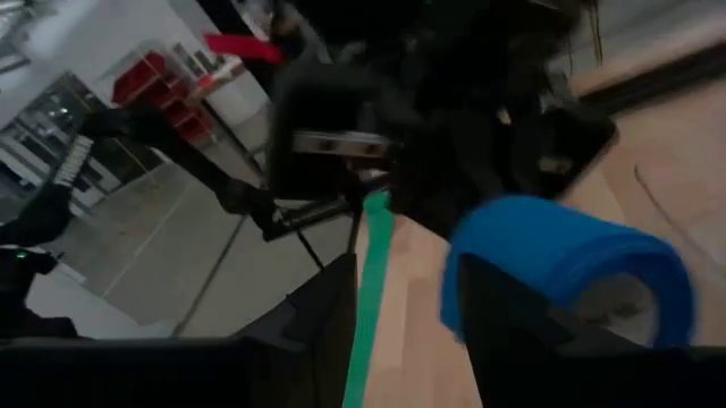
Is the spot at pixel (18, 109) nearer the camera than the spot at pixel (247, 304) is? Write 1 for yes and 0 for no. 0
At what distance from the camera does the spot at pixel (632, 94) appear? around 59.2 centimetres
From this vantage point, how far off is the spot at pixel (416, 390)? around 43.2 centimetres
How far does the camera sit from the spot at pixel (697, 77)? around 54.7 centimetres
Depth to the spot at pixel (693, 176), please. around 44.6 centimetres
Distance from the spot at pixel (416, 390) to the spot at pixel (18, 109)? around 628.3 centimetres
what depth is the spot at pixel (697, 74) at around 55.0 centimetres
